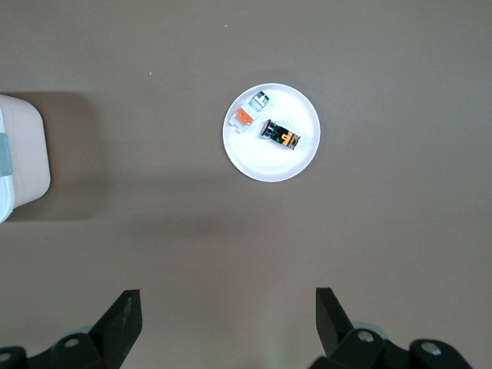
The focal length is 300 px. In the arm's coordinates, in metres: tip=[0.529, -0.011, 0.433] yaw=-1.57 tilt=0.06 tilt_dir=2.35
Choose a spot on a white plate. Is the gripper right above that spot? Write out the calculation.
White plate: at (265, 161)
Where the gripper would land: (249, 181)
Gap right in the image ≈ 0.033 m
Gap up in the image ≈ 0.041 m
Image right, in the arm's axes = (cos(yaw), sin(yaw)) = (cos(-1.57), sin(-1.57)) = (0.001, -1.000)
Image up, in the arm's axes = (-sin(yaw), cos(yaw)) = (1.000, 0.001)
Move = gap right * image right + gap up * image up = 0.033 * (0.001, -1.000) + 0.041 * (1.000, 0.001) = (0.041, -0.033) m
New position = tip + move = (0.529, -0.011) + (0.041, -0.033) = (0.570, -0.044) m
Distance to move = sqrt(0.041^2 + (-0.033)^2) = 0.053 m
Lined up (within 0.02 m)? 0.053 >= 0.02, so no
